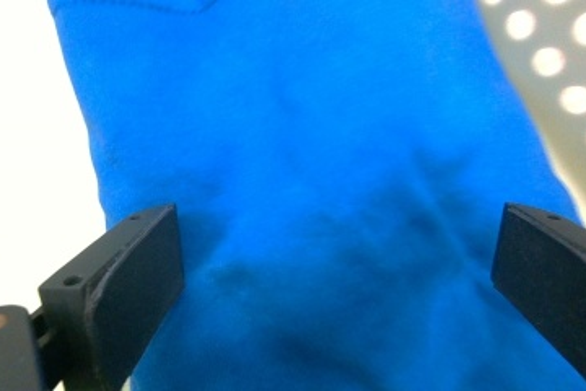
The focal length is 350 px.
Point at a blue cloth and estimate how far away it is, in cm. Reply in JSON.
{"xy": [319, 118], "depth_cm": 9.4}
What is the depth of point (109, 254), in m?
0.07
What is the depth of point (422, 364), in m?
0.09
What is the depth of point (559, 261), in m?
0.07
